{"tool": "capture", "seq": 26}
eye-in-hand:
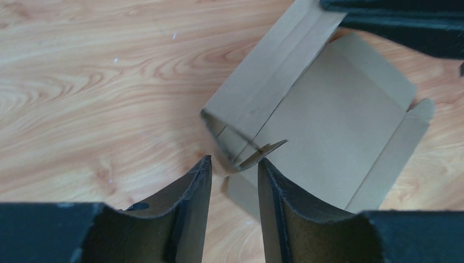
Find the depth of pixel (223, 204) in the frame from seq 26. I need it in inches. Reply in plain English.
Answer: About 9.4 inches.
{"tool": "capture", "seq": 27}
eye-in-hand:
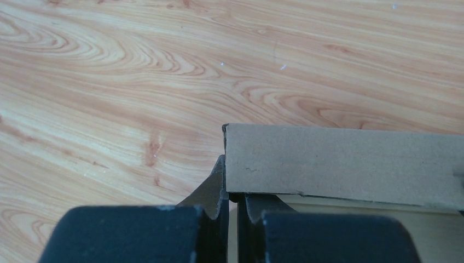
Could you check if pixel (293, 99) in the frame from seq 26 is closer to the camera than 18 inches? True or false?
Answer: True
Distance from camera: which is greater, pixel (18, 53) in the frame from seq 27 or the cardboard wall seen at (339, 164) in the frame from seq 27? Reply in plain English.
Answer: The more distant is pixel (18, 53) in the frame from seq 27.
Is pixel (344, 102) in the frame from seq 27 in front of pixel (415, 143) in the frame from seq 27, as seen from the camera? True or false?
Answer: False
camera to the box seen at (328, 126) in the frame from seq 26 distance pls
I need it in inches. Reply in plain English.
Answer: Depth: 10.7 inches.
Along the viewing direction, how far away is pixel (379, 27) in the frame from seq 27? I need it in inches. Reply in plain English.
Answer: About 9.2 inches from the camera.
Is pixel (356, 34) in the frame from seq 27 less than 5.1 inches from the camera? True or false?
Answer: False
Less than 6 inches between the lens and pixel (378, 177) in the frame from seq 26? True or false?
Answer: False
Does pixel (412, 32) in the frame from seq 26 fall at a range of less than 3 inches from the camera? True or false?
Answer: False
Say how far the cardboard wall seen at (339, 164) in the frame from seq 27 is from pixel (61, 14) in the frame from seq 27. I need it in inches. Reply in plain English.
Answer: That's roughly 14.9 inches.
